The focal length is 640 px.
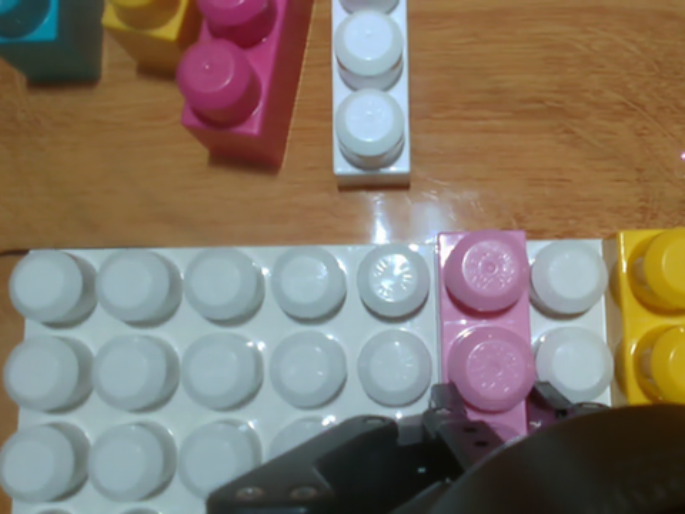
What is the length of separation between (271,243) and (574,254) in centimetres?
12.3

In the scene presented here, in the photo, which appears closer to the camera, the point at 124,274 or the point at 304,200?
the point at 124,274

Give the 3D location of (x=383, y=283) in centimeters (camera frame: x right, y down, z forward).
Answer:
(1.5, 1.0, 23.1)

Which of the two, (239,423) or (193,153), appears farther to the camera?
(193,153)

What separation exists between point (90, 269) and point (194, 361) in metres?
0.056

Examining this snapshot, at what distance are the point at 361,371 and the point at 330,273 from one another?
0.037 meters

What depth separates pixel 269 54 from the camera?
24.9cm

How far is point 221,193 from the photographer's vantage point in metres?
0.282

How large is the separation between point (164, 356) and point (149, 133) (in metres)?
0.105

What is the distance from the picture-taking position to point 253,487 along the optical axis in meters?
0.112

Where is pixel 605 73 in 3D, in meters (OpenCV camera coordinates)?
(0.113, -0.079, 0.272)

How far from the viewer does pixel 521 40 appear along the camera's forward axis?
0.912ft

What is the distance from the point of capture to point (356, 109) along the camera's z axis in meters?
0.241

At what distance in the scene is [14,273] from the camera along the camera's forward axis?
244mm

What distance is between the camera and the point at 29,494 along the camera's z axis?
0.232 m

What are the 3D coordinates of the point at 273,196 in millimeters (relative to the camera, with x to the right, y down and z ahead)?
(-30, -26, 280)

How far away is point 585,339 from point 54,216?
224mm

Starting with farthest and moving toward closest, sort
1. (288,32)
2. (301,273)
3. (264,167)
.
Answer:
(264,167)
(288,32)
(301,273)

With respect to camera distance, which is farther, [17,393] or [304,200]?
[304,200]

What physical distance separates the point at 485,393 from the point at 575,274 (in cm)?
6.3

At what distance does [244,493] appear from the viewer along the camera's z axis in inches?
4.30

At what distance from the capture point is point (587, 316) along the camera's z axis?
0.235 m

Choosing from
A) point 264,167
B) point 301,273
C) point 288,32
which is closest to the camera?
point 301,273
